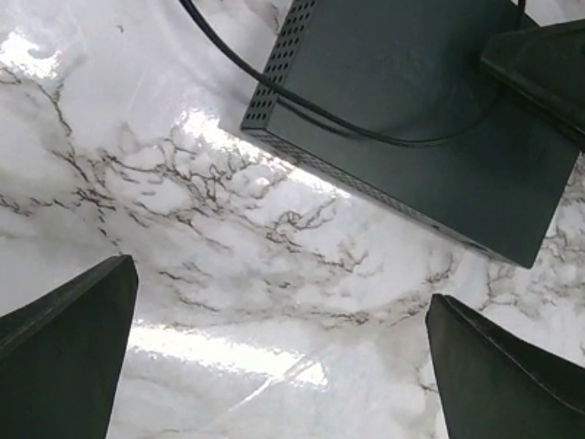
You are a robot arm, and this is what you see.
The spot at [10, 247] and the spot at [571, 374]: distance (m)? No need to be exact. 0.18 m
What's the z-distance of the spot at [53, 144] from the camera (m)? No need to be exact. 0.20 m
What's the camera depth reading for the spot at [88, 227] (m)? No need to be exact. 0.21 m
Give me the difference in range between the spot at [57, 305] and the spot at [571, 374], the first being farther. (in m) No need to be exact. 0.03 m
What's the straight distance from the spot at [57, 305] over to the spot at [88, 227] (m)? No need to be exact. 0.09 m
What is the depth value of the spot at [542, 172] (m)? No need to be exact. 0.27 m
